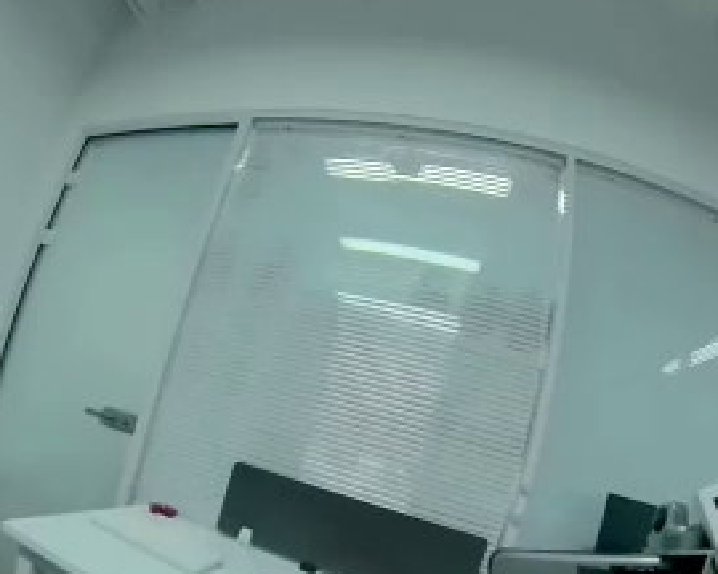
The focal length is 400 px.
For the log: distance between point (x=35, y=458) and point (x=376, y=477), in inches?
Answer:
51.6
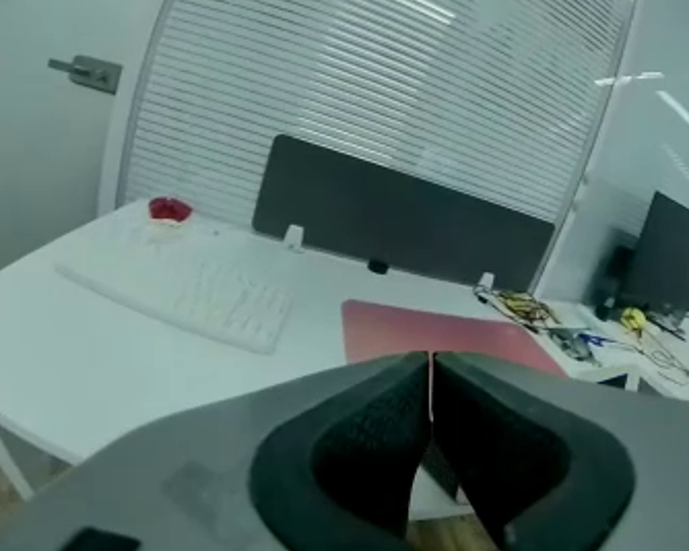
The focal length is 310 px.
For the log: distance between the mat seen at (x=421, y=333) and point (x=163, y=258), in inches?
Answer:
17.8
